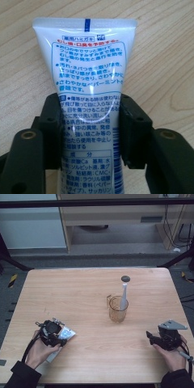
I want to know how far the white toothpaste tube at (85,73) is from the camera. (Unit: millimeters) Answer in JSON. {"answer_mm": 87}
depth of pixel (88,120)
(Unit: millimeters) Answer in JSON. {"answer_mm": 84}
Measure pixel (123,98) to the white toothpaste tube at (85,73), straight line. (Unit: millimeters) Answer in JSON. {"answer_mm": 25}
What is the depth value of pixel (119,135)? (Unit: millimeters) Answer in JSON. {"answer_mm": 88}
